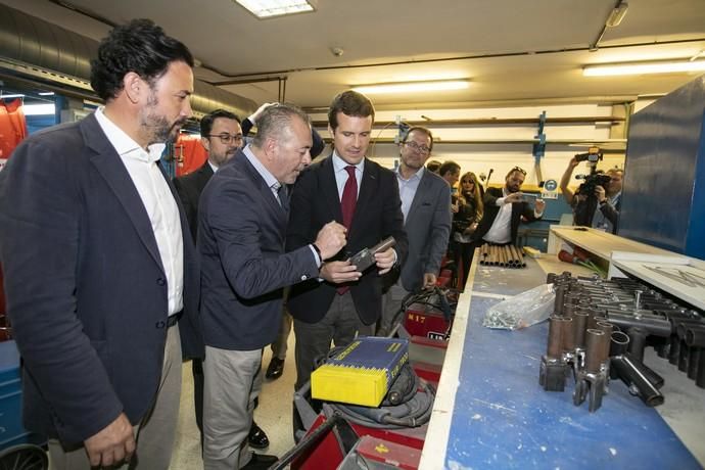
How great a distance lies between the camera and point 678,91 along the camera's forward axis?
182cm

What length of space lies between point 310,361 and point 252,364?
0.41 m

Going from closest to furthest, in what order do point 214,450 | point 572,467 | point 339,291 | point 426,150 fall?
point 572,467 < point 214,450 < point 339,291 < point 426,150

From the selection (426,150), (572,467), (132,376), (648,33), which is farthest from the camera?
(648,33)

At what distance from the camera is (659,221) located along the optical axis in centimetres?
196

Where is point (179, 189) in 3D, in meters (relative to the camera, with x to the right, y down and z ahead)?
(-1.02, -0.27, 2.13)

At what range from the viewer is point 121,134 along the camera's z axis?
96 centimetres

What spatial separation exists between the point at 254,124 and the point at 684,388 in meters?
1.75

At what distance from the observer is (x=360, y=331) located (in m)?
1.79

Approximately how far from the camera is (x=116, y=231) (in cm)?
89

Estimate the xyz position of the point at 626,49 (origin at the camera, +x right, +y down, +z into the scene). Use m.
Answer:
(2.86, -1.94, 3.77)

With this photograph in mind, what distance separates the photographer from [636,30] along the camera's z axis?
3359mm

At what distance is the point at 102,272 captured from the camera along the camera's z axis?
88cm

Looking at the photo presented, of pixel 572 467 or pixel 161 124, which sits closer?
pixel 572 467

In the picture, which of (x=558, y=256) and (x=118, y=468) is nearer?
(x=118, y=468)

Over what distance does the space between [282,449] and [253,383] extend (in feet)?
2.15

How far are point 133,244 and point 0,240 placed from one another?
24 cm

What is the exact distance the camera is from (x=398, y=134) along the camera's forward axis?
6043mm

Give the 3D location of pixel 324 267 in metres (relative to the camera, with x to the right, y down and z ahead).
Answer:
(-0.11, 0.13, 1.44)

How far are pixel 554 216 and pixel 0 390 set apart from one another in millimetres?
6106

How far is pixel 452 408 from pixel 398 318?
1.36m

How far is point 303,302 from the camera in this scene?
1.67 metres

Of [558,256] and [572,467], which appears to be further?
[558,256]
